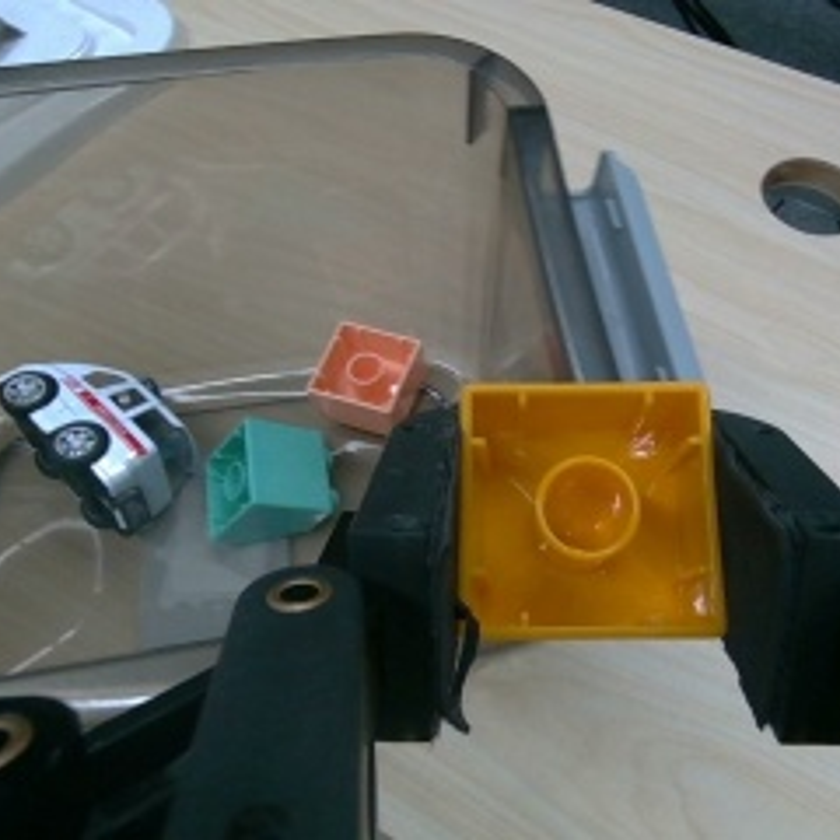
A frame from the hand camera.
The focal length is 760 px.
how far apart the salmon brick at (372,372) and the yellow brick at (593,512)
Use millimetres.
194
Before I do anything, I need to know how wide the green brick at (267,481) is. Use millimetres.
43
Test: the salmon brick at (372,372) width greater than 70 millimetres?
no
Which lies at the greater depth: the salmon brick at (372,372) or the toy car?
salmon brick
